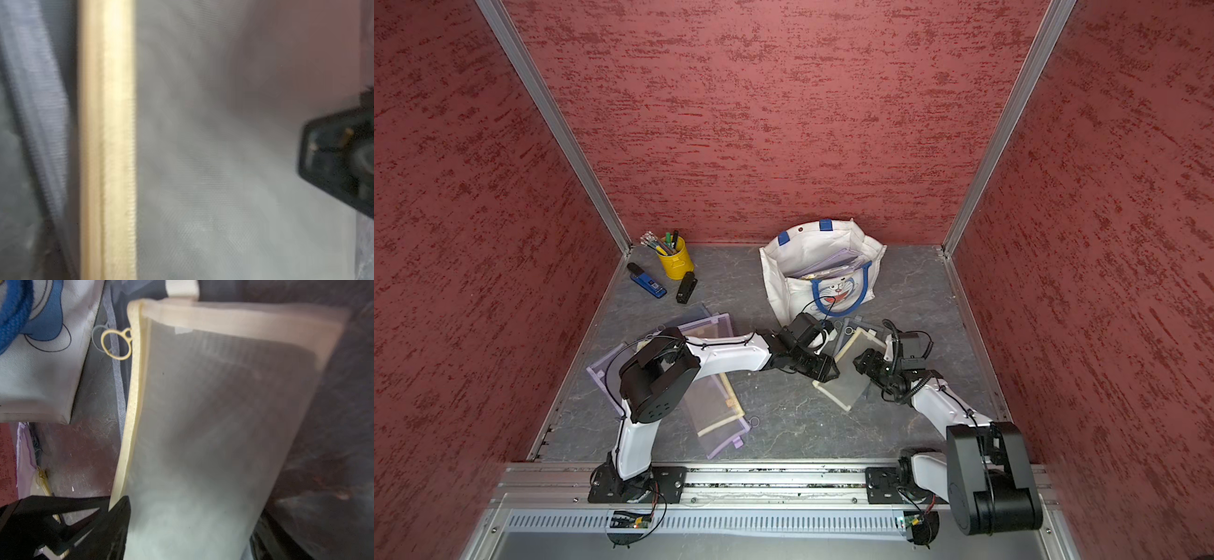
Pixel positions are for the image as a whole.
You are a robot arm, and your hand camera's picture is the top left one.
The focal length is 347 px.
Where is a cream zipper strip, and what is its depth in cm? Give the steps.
Pixel: (110, 198)
Endpoints: (80, 186), (136, 186)
Apparent size = 136 − 80 = 56 px
Physical size ≈ 1.6 cm
Depth = focal length × physical size / apparent size = 347 × 1.6 / 56 = 9.9 cm
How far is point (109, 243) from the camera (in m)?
0.093
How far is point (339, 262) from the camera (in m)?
0.175
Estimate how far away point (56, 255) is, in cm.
10.4
